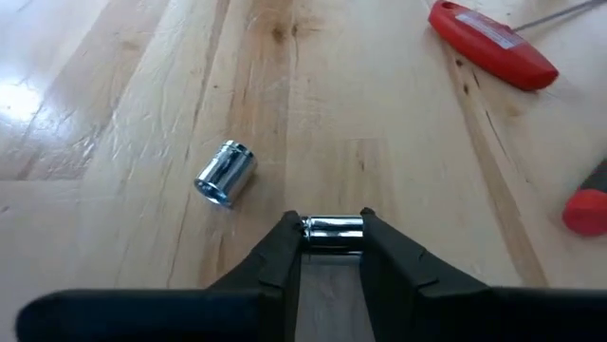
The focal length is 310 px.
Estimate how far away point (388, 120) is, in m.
0.14
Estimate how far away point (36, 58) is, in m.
0.18
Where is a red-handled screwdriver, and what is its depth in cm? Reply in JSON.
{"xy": [486, 41], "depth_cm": 15.1}
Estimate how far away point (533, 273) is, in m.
0.10
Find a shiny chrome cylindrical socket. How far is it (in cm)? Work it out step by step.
Position in the image: (224, 176)
Endpoints: (208, 199), (244, 146)
Size in pixels = √((244 − 208)² + (199 − 146)²) = 64 px
Actual size ≈ 2.4 cm
Distance = focal length × actual size / size in pixels = 310 × 2.4 / 64 = 11.6 cm
